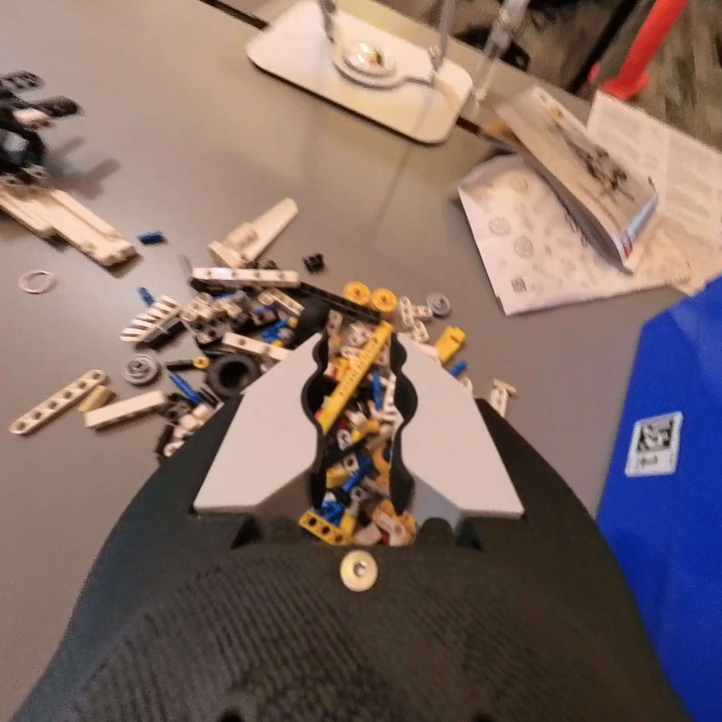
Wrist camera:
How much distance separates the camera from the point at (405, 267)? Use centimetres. about 25.1 cm
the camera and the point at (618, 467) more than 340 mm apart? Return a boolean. false
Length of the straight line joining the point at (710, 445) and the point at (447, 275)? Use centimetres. about 18.6 cm
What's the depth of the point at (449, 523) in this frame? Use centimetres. about 6.4 cm
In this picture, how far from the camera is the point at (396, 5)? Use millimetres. about 1900 mm
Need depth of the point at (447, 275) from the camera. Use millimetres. about 255 mm
